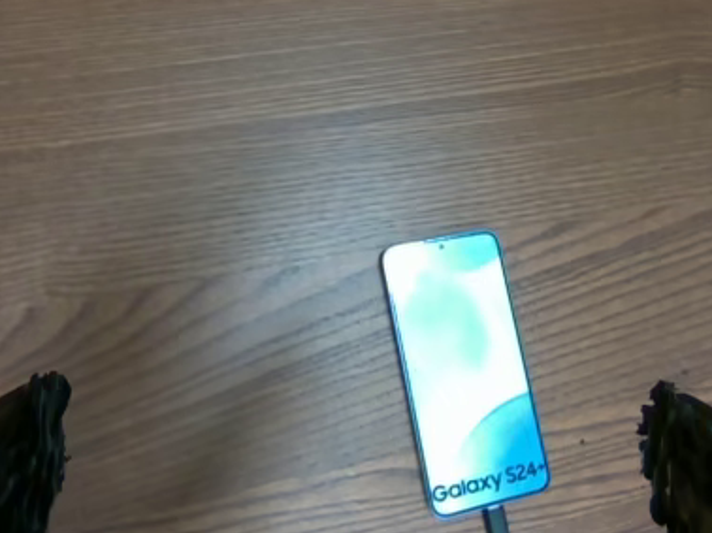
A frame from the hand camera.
sideways move needed to align with the phone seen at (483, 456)?
Answer: Right: 2.8 in.
How much approach distance remains between the fingertips and the phone?
Answer: 7.2 in.
